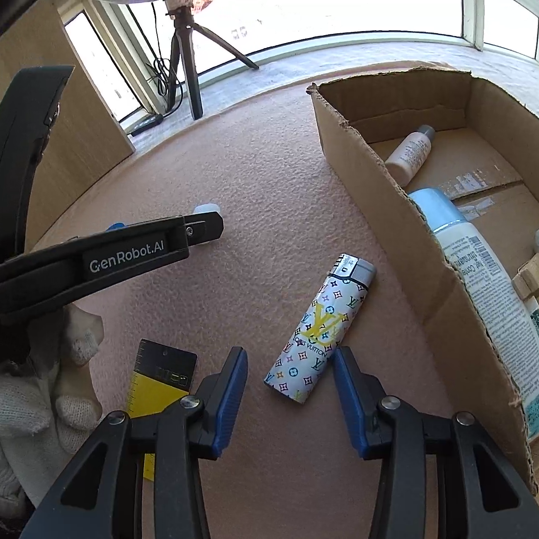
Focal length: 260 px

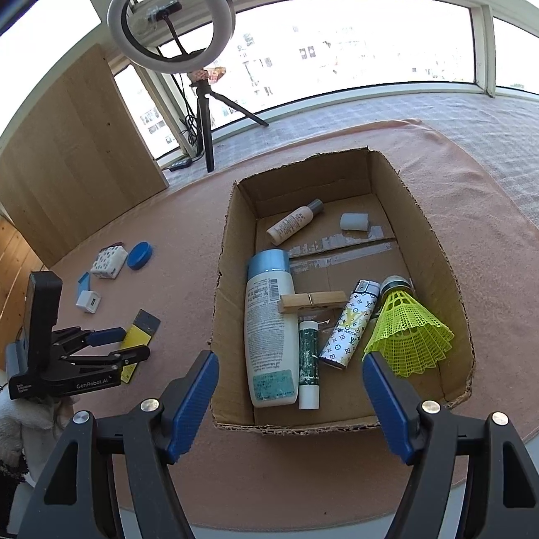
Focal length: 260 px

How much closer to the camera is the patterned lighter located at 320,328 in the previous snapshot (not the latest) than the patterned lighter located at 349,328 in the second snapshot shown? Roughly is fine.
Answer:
3 inches
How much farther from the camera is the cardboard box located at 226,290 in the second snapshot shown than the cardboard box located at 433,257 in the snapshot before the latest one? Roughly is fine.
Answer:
5 inches
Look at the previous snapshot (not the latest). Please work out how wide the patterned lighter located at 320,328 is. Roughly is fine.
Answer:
Around 1 inch
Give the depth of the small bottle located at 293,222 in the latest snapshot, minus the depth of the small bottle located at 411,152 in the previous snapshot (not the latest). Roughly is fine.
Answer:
5 inches
